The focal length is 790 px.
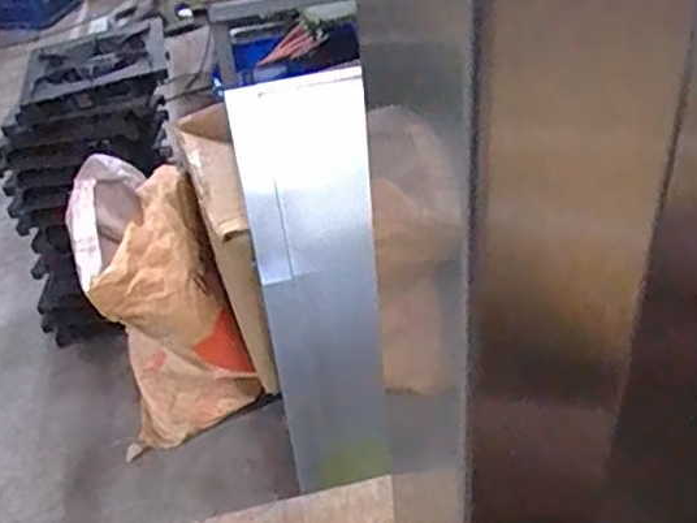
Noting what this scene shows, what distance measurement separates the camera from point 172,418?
5.259ft

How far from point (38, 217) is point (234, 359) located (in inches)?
22.34

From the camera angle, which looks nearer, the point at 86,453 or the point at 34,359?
the point at 86,453

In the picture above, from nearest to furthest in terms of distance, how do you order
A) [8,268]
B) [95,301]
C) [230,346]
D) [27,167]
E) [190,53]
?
[95,301] → [230,346] → [27,167] → [8,268] → [190,53]

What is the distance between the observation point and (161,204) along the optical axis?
1.37m

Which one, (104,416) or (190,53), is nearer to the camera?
(104,416)

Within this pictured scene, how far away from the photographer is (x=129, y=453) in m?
1.58

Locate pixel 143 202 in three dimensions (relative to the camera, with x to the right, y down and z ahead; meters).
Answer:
(-0.349, -0.101, 1.356)

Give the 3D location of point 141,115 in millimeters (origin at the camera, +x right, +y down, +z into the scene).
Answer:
(-409, -289, 1571)

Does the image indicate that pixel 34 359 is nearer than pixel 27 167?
No

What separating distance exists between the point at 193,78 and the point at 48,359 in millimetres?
1361

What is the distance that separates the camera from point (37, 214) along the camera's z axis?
5.400 feet

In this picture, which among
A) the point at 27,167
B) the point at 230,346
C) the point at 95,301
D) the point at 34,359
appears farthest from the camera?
the point at 34,359

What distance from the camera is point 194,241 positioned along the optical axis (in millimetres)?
1387

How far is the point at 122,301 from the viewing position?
4.108 feet

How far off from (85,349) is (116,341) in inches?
2.72

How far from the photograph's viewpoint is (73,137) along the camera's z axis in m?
1.55

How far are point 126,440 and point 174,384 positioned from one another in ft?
0.52

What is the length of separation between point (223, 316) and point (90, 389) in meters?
0.54

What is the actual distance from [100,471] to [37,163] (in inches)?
24.20

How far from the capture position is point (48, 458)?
5.181 ft

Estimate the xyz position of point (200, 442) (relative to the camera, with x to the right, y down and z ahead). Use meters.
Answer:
(-0.295, 0.363, 1.589)

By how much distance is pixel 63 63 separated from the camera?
5.321ft
